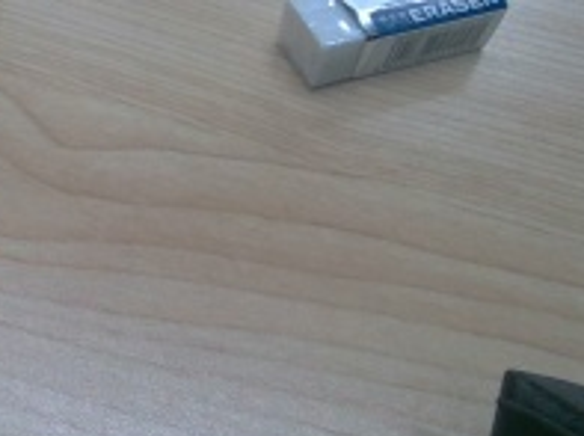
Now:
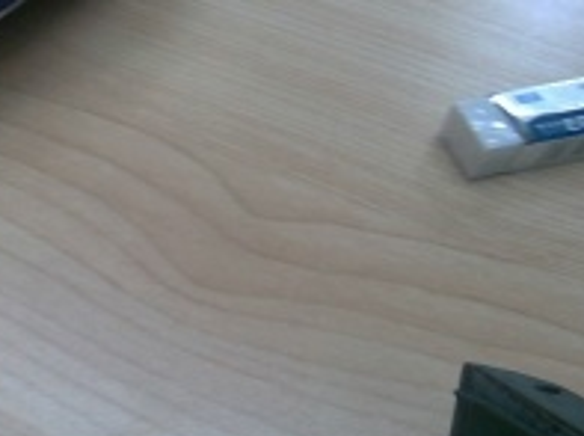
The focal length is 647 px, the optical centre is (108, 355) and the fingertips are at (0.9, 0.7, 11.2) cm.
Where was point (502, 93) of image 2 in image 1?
out of view
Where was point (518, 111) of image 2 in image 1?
[358, 4]
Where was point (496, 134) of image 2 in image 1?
[336, 34]
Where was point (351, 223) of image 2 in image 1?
[176, 147]
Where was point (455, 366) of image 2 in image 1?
[298, 304]
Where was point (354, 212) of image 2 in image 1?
[180, 133]
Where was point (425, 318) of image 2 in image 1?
[263, 251]
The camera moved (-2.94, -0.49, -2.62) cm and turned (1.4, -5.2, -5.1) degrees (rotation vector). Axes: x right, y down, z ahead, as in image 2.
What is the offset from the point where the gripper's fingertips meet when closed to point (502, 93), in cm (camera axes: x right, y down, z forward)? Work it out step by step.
Match in image 1: out of view, so can't triangulate
Depth: about 15.7 cm
Right of the camera = (x - centre x) * depth / focal length = (502 - 108) * 15.7 / 647 = 9.6 cm
Down from the camera = (y - centre y) * depth / focal length = (93 - 355) * 15.7 / 647 = -6.4 cm
Offset = (right, down, depth) - fingertips = (9.6, -6.4, 15.7) - (0.9, 0.7, 11.2) = (8.7, -7.1, 4.5) cm
Would the fingertips close on that exact spot? no
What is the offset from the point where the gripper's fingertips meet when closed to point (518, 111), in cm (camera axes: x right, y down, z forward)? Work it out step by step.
Match in image 1: (358, 4)
Lens distortion: small
Corrected for the turn = (358, 4) rotated by (-1.4, 5.2, 5.1) degrees = (455, 37)
Parallax in y = 37 - 111 = -74 px
Pixels from centre = 37 - 355 = -318 px
Depth = (focal length * move down - pixels from centre * move ahead) / parallax = (647 * (-0.49) - (-318) * (-2.62)) / (-74) = (-317.03 - 833.16) / (-74) = -1150.19 / (-74) = 15.5 cm
Right of the camera = (x - centre x) * depth / focal length = (518 - 108) * 15.5 / 647 = 9.8 cm
Down from the camera = (y - centre y) * depth / focal length = (111 - 355) * 15.5 / 647 = -5.8 cm
Offset = (right, down, depth) - fingertips = (9.8, -5.8, 15.5) - (0.9, 0.7, 11.2) = (8.9, -6.5, 4.3) cm
Would the fingertips close on that exact spot? no
